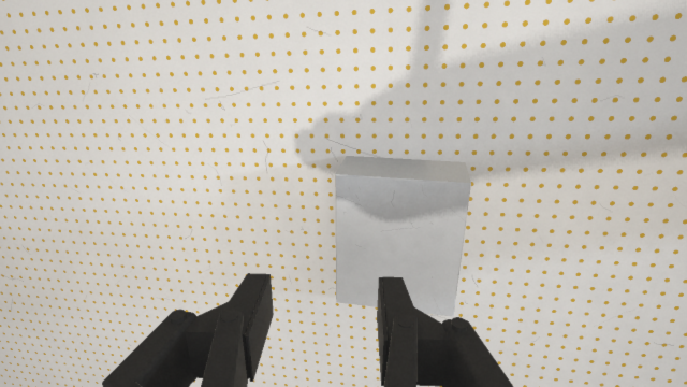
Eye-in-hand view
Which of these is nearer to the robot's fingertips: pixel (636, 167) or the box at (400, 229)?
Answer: The box.
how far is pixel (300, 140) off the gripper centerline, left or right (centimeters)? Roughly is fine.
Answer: Left 3 centimetres.
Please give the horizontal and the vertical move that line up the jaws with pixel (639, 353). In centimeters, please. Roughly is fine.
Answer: Right 21 centimetres, then down 12 centimetres.
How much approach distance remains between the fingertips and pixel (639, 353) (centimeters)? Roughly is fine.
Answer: 11 centimetres.
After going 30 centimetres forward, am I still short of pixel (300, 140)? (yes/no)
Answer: No.
